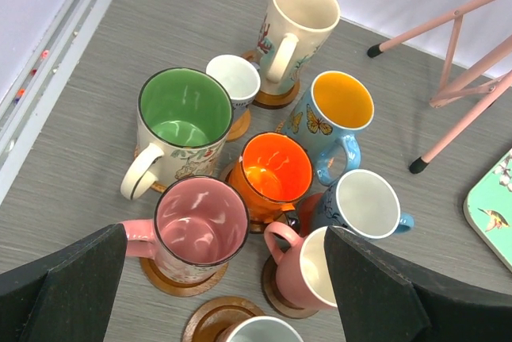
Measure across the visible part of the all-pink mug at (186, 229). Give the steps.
Actual size ~ 8.2 cm
Endpoints: (161, 196), (217, 269)
Size in the image = sqrt((217 - 161)**2 + (269 - 196)**2) = 92 px
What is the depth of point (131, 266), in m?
0.398
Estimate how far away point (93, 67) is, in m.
0.486
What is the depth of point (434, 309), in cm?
7.1
